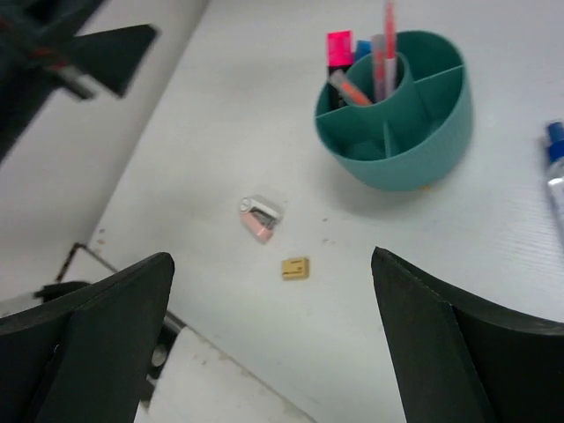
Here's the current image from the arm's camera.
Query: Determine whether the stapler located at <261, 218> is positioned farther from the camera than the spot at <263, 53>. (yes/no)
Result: no
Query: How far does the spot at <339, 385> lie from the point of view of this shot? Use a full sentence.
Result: The spot at <339, 385> appears at a camera distance of 35.4 cm.
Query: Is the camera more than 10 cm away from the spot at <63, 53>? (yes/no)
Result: yes
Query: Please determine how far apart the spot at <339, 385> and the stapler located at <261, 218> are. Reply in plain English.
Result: Straight-line distance, the spot at <339, 385> to the stapler located at <261, 218>: 22.2 cm.
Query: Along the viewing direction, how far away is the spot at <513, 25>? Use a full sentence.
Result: As far as I can tell, the spot at <513, 25> is 38.2 cm from the camera.
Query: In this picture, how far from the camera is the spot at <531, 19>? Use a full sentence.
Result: In this image, the depth of the spot at <531, 19> is roughly 37.4 cm.
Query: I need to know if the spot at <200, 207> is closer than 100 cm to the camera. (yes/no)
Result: yes
